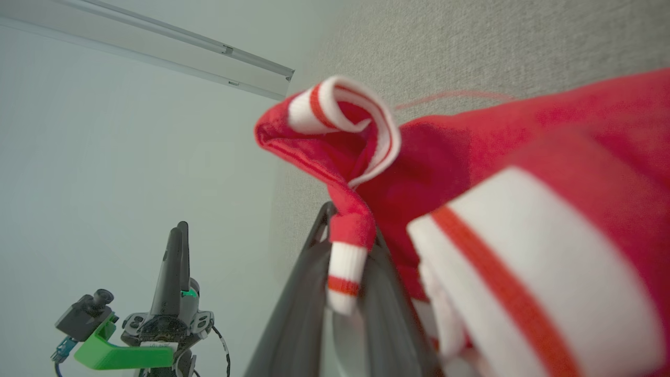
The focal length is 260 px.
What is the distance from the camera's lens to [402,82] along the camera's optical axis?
0.20m

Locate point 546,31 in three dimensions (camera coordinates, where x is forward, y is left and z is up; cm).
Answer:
(11.9, -10.2, 7.4)

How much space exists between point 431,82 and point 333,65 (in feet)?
0.61

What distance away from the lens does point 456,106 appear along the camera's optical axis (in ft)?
0.52

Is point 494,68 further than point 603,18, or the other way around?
point 494,68

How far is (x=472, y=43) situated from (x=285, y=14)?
2.537 feet

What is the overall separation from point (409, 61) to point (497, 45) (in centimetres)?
7.3

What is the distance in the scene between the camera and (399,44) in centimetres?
21.4

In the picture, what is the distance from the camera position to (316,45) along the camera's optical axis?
1.308 ft

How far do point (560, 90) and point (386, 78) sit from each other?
5.33 inches

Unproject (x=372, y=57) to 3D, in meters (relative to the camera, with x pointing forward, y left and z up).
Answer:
(0.248, -0.037, 0.124)

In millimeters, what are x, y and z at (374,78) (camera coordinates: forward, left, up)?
(241, -38, 101)

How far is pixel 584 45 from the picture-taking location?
105mm

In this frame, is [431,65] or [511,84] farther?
[431,65]

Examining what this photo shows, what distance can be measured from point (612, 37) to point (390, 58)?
150 mm

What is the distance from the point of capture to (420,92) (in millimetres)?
187

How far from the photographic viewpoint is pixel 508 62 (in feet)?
0.44

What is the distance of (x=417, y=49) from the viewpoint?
0.641 ft

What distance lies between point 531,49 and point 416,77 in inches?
3.07

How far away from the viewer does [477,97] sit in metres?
0.15
